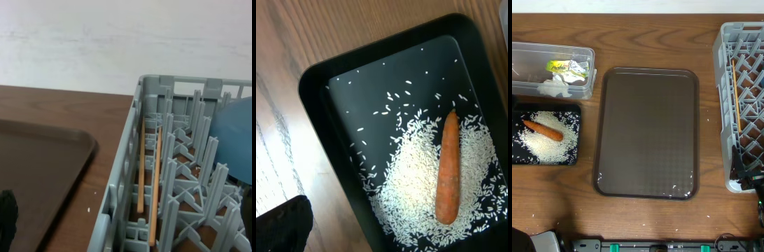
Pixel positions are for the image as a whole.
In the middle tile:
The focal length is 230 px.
the carrot located at column 447, row 168 major axis length - 13.1 centimeters
the carrot located at column 447, row 168 depth value - 25.7 centimeters
breadth of the carrot located at column 447, row 168 - 2.4 centimeters
